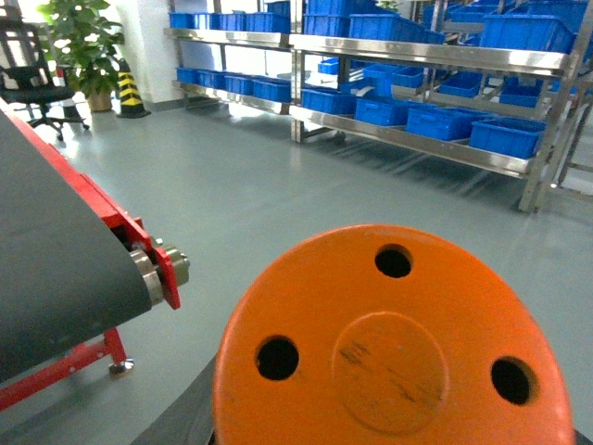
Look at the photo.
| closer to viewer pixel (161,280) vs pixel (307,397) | pixel (307,397) |
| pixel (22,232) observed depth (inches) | 21.4 |
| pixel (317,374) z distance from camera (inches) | 2.9 |
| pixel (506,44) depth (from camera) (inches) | 77.2 |
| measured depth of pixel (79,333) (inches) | 17.9 |
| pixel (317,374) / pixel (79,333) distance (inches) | 19.0 |
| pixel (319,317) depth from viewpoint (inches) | 3.1 |
